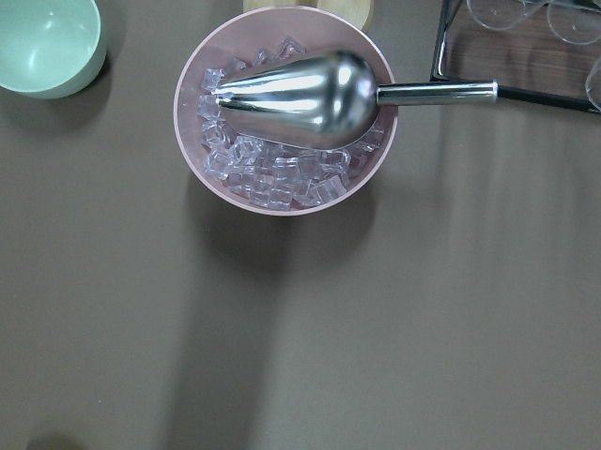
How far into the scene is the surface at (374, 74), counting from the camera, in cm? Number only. 37.1
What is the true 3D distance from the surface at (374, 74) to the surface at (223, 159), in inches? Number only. 6.2
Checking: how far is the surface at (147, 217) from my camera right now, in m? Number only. 0.464
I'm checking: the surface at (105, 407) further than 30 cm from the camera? yes
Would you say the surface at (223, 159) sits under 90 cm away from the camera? yes
